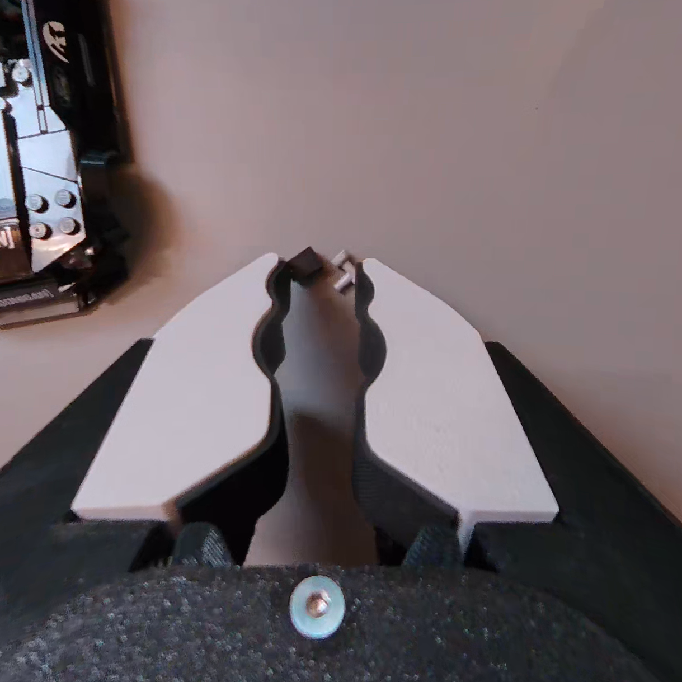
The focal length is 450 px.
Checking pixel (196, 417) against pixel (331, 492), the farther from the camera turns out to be pixel (331, 492).
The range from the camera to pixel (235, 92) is 5.9 inches.
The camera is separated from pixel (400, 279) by 4.5 inches.
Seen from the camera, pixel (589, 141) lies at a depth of 6.1 inches.
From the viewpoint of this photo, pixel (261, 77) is 5.9 inches away.
